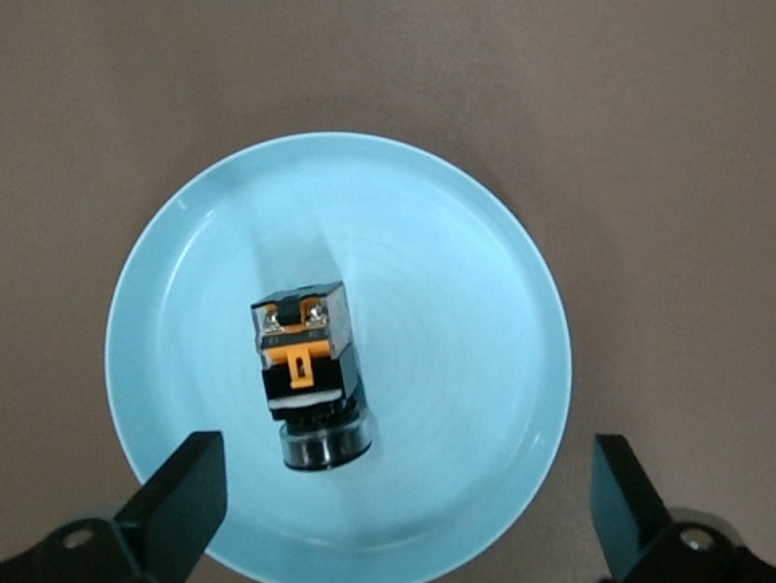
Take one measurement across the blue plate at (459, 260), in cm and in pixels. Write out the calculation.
Physical size: about 18.6 cm
Edge pixels: (173, 196), (506, 529)
Size in the image = sqrt((506 - 173)^2 + (529 - 196)^2) = 471 px
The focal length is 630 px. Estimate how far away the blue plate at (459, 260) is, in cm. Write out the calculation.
Depth = focal length * physical size / size in the image = 630 * 18.6 / 471 = 24.9 cm
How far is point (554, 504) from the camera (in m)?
0.265
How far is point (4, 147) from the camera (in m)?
0.264
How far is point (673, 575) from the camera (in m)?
0.095
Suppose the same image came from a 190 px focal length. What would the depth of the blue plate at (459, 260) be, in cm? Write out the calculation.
Depth = focal length * physical size / size in the image = 190 * 18.6 / 471 = 7.5 cm
